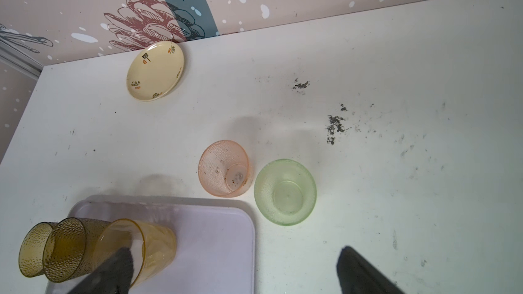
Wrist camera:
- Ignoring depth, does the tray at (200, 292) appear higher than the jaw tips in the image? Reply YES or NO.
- NO.
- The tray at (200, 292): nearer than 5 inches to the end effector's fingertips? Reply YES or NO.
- NO.
